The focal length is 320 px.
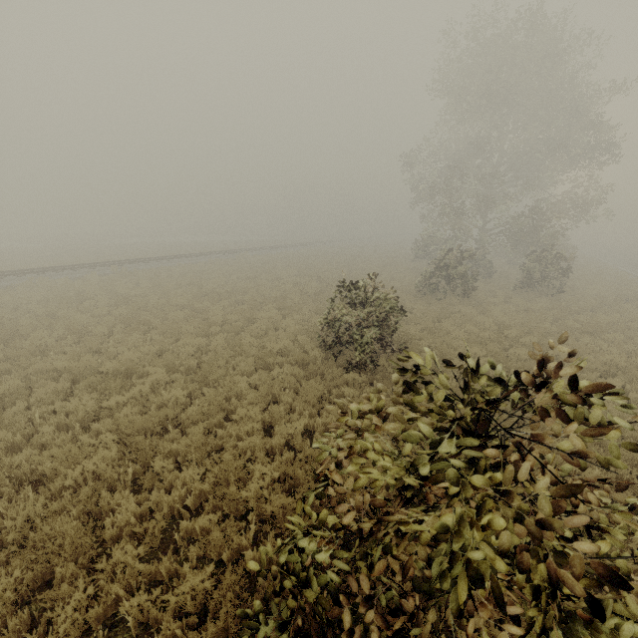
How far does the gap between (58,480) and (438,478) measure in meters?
6.34

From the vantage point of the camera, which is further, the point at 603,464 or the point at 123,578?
the point at 123,578

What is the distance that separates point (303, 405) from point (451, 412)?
5.41m

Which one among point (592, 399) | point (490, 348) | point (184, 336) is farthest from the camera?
point (184, 336)

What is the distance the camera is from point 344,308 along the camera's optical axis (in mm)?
9680

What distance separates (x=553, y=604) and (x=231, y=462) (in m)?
4.82

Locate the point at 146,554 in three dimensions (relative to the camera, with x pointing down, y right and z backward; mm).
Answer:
(3499, -2567, -4734)

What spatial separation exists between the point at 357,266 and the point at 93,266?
2227 centimetres

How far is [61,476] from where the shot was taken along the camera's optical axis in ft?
18.2

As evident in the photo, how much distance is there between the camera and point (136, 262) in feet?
91.2

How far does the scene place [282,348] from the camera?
11.4 meters

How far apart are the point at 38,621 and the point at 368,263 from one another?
98.2ft

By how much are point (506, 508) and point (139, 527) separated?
5458 mm

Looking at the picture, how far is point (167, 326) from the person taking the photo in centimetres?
1274

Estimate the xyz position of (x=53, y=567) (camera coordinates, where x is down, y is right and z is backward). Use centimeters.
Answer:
(339, -362, -435)

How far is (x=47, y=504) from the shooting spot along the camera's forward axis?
5.39 m

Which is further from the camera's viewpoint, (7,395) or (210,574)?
(7,395)

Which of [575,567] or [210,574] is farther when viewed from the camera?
[210,574]

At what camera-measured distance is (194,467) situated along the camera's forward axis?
6211mm

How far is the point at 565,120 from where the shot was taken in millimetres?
22766

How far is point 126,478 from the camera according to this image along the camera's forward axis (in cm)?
574

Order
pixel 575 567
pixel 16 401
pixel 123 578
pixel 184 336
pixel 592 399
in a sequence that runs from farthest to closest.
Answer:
pixel 184 336, pixel 16 401, pixel 123 578, pixel 592 399, pixel 575 567

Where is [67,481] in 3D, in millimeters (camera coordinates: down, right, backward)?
(2730, -4217, -5344)
